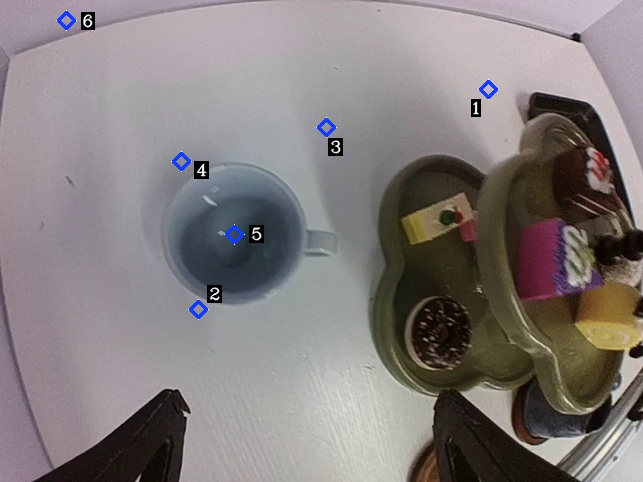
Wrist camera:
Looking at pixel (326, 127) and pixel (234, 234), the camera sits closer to pixel (234, 234).
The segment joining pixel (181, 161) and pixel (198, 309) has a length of 0.132 m.
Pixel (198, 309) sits 0.271 m from the camera.
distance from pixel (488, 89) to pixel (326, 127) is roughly 0.268 m
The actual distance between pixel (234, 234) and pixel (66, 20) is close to 0.342 m.
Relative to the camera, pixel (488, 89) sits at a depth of 0.413 m.
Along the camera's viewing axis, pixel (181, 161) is 0.292 m out.
